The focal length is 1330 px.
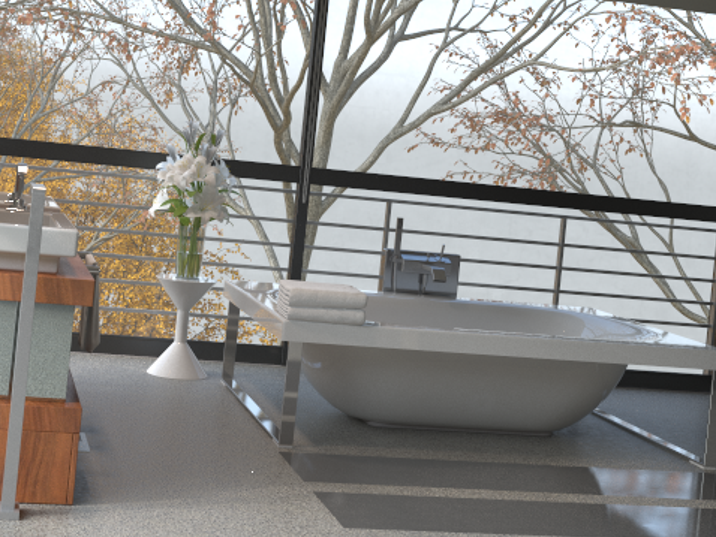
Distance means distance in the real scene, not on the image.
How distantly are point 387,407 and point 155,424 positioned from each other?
1.00 meters

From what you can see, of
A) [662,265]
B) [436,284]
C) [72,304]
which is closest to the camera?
[72,304]

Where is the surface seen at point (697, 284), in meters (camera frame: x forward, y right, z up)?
(9.84, 2.45, -0.11)

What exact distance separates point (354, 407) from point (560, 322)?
4.55 ft

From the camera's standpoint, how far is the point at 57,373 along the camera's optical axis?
4178 mm

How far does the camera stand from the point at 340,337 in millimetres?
5305

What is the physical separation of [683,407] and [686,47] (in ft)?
42.5

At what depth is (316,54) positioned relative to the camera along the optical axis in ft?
23.2

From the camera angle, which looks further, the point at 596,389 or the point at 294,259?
the point at 294,259

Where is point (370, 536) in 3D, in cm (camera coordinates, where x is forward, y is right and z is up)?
(424, 4, -83)

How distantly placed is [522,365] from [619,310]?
3934 mm

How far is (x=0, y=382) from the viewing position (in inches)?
163

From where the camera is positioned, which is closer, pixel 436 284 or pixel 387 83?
pixel 436 284

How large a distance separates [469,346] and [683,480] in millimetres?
1015

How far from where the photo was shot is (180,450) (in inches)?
199

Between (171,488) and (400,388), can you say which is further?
(400,388)

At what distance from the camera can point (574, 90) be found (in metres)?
9.40

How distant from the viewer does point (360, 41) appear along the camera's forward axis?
29.0ft

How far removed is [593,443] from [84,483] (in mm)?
2556

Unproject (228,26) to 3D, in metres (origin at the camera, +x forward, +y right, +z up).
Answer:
(8.66, -0.86, 1.60)

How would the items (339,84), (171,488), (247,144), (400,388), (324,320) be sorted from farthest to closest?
(339,84) → (247,144) → (400,388) → (324,320) → (171,488)

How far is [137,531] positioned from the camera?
3.99m

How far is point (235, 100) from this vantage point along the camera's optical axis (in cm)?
2169
